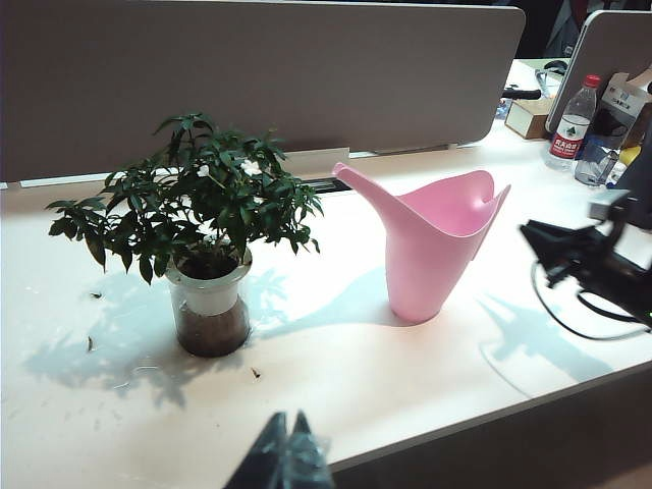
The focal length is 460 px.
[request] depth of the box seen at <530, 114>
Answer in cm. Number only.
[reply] 133.5
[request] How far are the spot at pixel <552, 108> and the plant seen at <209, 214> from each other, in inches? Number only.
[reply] 44.6
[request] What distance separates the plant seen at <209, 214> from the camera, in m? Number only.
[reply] 0.479
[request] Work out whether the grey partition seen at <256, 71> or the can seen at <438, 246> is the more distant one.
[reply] grey partition
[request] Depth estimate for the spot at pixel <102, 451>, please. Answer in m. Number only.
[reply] 0.525
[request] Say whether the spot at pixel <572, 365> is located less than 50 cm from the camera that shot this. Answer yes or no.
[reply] no
